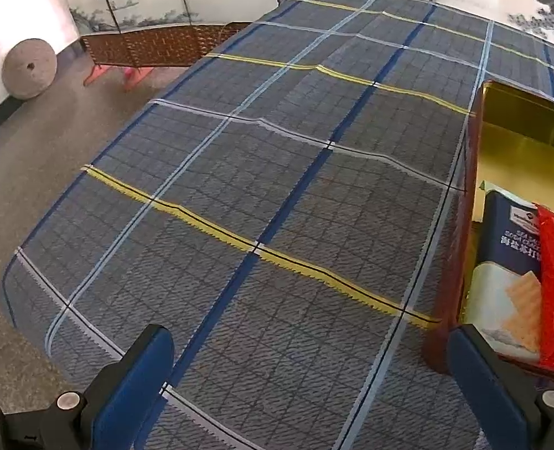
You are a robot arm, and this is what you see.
Q1. how far away is the spot at pixel (128, 14) from the camera in this shot
A: 672mm
B: 331mm
C: 2771mm
D: 1364mm
A1. D

Q2. Looking at this photo, what's the depth of the spot at pixel (233, 96)?
A: 493mm
B: 338mm
C: 718mm
A2. B

Q3. Compute the depth of the spot at pixel (475, 79) in camera coordinates.
A: 617mm
B: 318mm
A3. B

Q4. distance camera the spot at pixel (116, 324)
A: 208mm
B: 587mm
C: 986mm
D: 349mm
A4. A

Q5. Which sits closer to the camera, the spot at pixel (419, 402) or the spot at pixel (262, 273), in this frame?
A: the spot at pixel (419, 402)
B: the spot at pixel (262, 273)
A5. A

Q6. Does the spot at pixel (128, 423) fall at a range of less than 100mm from the camera?
A: Yes
B: No
A6. A

Q7. how far is the spot at pixel (128, 423) from the spot at pixel (262, 273) in real life
A: 47mm
B: 150mm
C: 26mm
D: 84mm
A7. B

